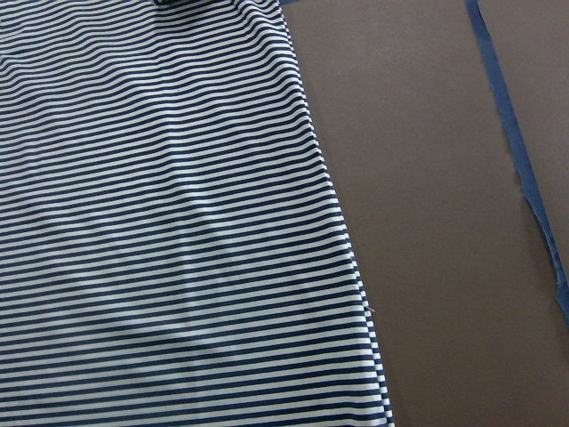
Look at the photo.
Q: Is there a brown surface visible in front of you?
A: Yes, a plain brown surface is visible.
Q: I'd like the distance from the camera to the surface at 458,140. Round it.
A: 28 centimetres
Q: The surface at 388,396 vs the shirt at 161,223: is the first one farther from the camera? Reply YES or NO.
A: NO
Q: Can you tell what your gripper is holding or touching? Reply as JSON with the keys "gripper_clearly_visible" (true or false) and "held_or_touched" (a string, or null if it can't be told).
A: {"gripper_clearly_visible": false, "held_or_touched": null}
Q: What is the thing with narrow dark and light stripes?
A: A piece of striped fabric
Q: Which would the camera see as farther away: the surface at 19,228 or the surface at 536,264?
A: the surface at 19,228
